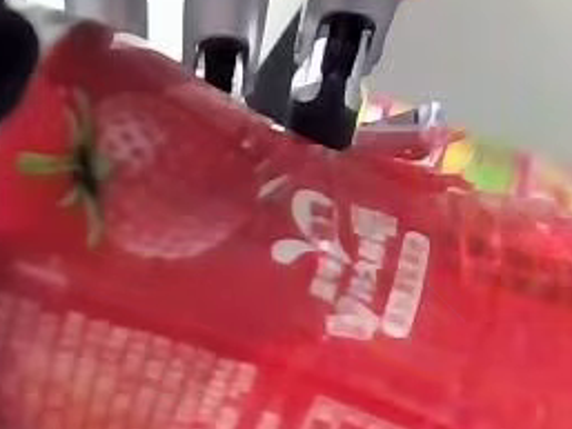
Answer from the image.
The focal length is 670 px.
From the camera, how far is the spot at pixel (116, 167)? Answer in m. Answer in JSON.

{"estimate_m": 0.090}

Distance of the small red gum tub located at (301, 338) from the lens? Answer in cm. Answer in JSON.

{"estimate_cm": 9.5}

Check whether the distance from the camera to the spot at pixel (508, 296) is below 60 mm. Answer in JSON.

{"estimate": false}

